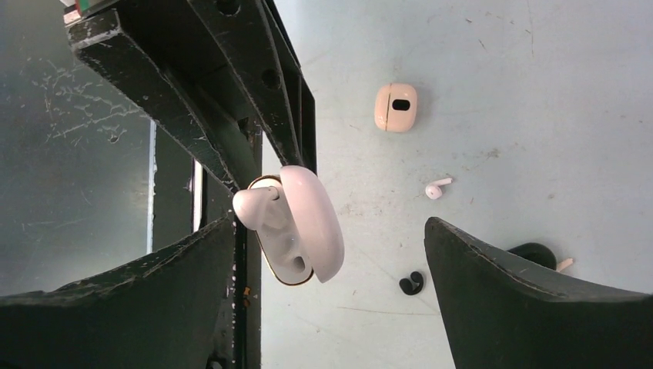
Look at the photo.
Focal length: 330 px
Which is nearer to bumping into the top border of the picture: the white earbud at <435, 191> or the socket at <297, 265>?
the white earbud

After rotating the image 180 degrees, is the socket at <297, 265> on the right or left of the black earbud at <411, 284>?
right

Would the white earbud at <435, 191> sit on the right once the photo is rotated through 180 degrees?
no

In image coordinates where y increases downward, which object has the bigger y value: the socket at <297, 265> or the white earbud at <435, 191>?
the socket

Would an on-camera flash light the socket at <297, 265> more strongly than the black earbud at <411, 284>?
yes

